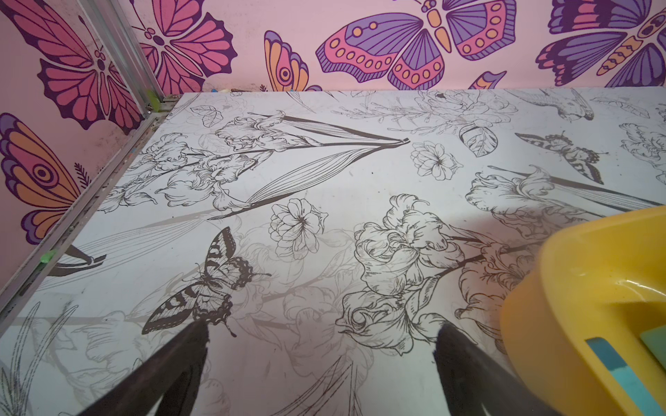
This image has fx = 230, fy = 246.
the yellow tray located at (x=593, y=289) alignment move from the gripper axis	20.0 centimeters to the right, 4.4 centimeters down
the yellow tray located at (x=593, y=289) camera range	17.4 centimeters
